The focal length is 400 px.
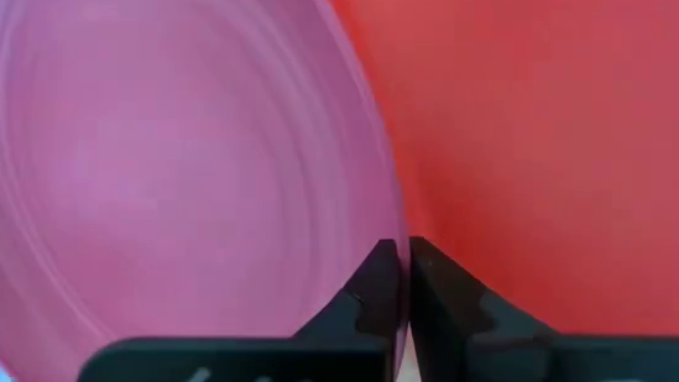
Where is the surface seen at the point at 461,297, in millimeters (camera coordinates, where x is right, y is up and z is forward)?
(22, -19, 70)

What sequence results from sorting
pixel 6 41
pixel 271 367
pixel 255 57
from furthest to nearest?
pixel 6 41, pixel 255 57, pixel 271 367

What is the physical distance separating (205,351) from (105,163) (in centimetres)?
15.3

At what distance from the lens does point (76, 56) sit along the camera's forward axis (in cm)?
15.2

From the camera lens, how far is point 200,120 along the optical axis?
0.487 ft

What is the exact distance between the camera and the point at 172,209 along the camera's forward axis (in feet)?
0.524

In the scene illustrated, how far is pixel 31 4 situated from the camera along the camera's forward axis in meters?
0.148

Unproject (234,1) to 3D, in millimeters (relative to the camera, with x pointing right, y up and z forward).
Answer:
(-34, 62, 131)

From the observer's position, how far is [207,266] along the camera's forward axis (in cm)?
16.0

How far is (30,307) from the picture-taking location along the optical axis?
191 mm

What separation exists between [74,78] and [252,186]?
0.265ft

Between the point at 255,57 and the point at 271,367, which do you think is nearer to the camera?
the point at 271,367

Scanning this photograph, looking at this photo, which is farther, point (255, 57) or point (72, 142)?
point (72, 142)

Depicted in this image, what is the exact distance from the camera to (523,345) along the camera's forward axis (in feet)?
0.132

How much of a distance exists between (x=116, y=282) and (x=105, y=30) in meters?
0.102

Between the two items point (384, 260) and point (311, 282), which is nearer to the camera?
point (384, 260)

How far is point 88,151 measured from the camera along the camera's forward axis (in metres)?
0.164

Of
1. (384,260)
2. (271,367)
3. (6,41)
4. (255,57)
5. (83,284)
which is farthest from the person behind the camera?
(83,284)

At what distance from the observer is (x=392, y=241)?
103 mm

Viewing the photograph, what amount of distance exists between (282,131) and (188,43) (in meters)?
0.044

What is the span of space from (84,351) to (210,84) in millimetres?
140

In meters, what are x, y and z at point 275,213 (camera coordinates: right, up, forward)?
(-0.024, -0.008, 0.149)
